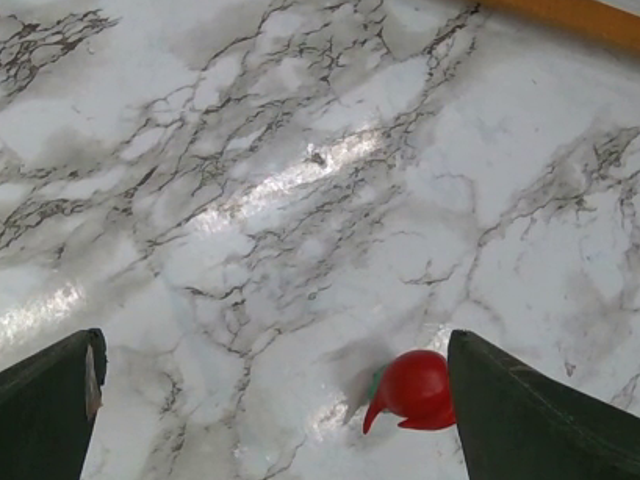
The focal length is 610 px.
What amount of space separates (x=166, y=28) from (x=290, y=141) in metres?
0.08

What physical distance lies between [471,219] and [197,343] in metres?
0.16

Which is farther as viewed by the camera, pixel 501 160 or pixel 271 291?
pixel 501 160

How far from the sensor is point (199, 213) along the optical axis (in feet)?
0.97

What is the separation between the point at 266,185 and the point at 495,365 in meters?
0.21

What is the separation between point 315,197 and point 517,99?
136 mm

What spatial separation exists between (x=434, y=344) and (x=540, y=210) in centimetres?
10.2

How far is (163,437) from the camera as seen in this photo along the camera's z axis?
0.28m

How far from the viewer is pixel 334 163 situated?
12.59 inches

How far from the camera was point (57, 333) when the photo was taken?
10.66 inches

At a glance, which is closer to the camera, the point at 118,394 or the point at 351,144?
the point at 118,394

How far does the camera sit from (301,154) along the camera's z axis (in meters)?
0.32

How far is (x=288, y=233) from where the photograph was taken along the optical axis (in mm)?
308

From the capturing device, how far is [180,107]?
0.30 m

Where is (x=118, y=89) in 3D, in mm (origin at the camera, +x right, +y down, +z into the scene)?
(-97, -72, 293)

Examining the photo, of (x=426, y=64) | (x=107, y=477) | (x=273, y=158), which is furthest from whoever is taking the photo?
(x=426, y=64)

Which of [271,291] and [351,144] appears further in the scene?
[351,144]

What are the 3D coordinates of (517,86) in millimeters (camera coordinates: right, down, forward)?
(113, -88, 359)

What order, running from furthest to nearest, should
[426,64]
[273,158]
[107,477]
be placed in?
[426,64]
[273,158]
[107,477]

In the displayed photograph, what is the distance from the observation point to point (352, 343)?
1.019 feet

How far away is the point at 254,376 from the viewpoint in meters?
0.29

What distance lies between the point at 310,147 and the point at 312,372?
0.11 meters

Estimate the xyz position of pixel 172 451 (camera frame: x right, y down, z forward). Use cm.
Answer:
(-6.9, 9.8, 27.9)
